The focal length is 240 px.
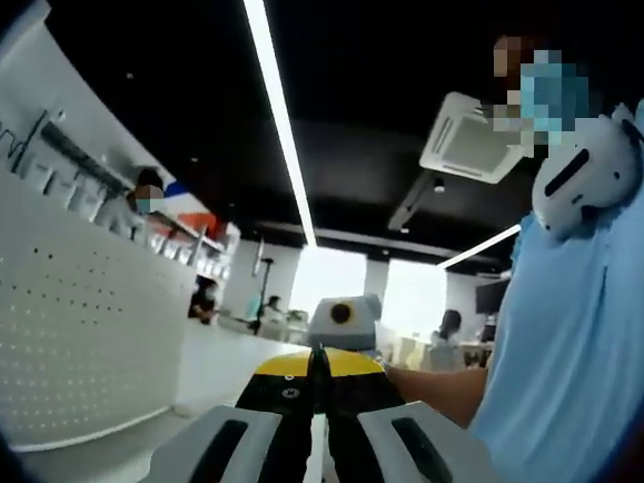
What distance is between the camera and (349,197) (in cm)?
370.0

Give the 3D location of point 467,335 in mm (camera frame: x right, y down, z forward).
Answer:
(3619, 2323, 4709)

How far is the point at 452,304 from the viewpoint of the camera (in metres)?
5.16

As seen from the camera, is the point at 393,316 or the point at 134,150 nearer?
the point at 134,150

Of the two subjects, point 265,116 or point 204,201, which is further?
point 204,201

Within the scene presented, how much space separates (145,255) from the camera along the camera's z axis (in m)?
0.33

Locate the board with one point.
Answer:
(55, 334)

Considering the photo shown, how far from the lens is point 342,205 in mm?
4024

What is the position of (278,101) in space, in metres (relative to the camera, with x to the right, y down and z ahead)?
(-0.350, -1.154, 1.689)

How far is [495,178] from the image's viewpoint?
1.90m

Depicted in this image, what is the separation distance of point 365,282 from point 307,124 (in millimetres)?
4006

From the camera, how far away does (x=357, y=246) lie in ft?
19.06

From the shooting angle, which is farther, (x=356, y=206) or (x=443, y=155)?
(x=356, y=206)

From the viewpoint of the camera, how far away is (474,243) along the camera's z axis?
4.52 metres

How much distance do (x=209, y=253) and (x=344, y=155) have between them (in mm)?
3136

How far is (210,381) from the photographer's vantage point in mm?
646

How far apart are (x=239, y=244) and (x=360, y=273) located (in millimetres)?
3067

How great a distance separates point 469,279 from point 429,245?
1913 millimetres
